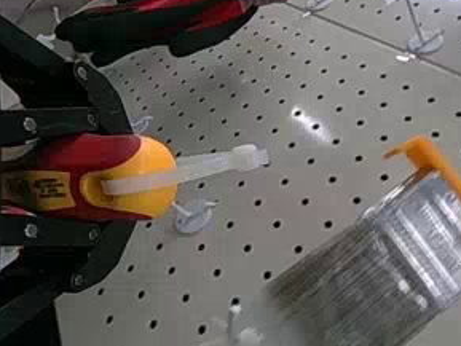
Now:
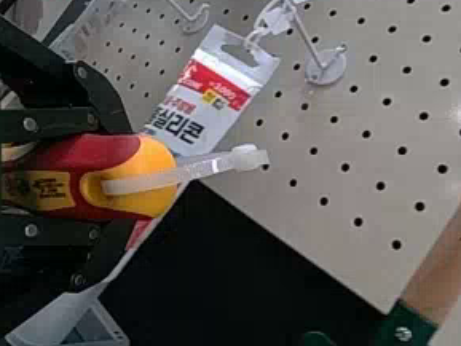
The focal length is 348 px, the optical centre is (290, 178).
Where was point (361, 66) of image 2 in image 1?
[218, 227]
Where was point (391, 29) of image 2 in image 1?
[259, 202]
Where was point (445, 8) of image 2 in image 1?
[306, 201]
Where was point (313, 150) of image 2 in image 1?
[143, 293]
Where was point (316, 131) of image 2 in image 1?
[154, 275]
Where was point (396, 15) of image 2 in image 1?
[267, 190]
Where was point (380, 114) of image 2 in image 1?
[206, 282]
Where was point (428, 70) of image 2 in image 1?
[261, 257]
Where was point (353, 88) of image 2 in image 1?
[203, 246]
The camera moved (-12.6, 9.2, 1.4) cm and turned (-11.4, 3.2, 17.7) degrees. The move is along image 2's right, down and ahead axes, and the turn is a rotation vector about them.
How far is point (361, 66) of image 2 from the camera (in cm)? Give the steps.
Match in image 1: (218, 227)
Lens distortion: small
Without the rotation = (218, 227) rotated by (11.4, -3.2, -17.7) degrees = (207, 181)
Disparity in x = 207 − 361 = -154 px
Pixels from centre = 207 − 290 = -83 px
Depth = (focal length × move right − pixels from centre × move ahead) / disparity = (348 × (-12.6) − (-83) × 1.4) / (-154) = (-4384.8 − (-116.2)) / (-154) = -4268.6 / (-154) = 27.7 cm
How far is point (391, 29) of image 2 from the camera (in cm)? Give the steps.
Match in image 1: (259, 202)
Lens distortion: small
Without the rotation = (259, 202) rotated by (11.4, -3.2, -17.7) degrees = (238, 145)
Disparity in x = 238 − 391 = -153 px
Pixels from centre = 238 − 290 = -52 px
Depth = (focal length × move right − pixels from centre × move ahead) / disparity = (348 × (-12.6) − (-52) × 1.4) / (-153) = (-4384.8 − (-72.8)) / (-153) = -4312 / (-153) = 28.2 cm
